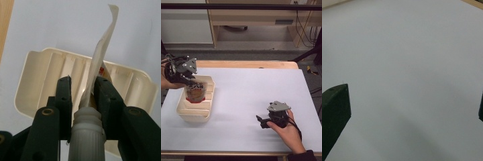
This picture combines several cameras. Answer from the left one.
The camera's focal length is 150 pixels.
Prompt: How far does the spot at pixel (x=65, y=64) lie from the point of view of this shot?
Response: approx. 34.3 cm

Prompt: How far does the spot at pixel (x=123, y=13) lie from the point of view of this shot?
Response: approx. 31.5 cm

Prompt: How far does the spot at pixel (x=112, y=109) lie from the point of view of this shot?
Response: approx. 7.8 cm

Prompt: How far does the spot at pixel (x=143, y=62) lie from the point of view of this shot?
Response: approx. 30.8 cm

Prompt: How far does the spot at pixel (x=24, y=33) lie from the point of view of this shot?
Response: approx. 37.4 cm

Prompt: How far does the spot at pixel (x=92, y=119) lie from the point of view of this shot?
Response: approx. 8.3 cm

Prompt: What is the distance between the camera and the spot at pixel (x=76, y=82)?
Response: approx. 32.3 cm

